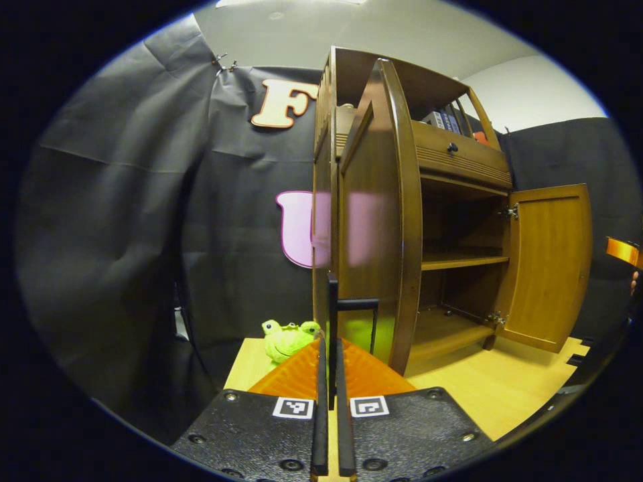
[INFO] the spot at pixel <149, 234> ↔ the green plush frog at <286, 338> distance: 16.5 in
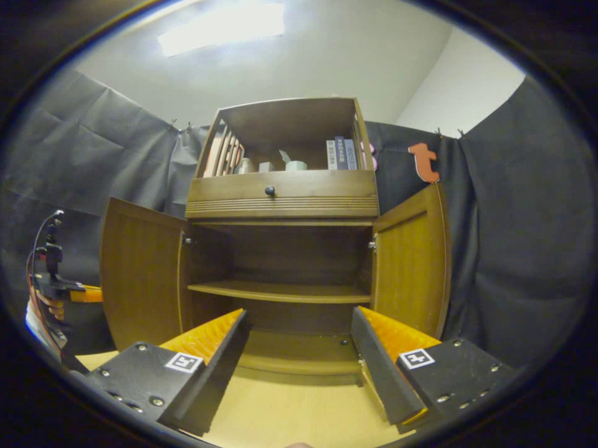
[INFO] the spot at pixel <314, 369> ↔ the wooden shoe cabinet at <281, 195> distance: 22.9 in
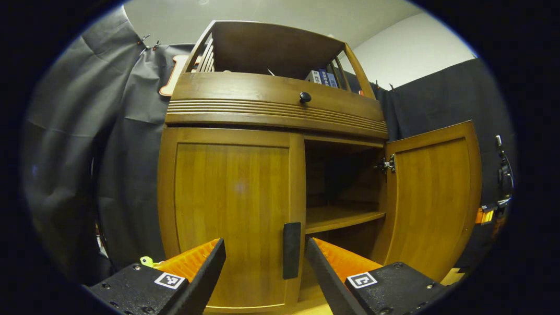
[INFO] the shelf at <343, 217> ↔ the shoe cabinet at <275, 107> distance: 13.9 in
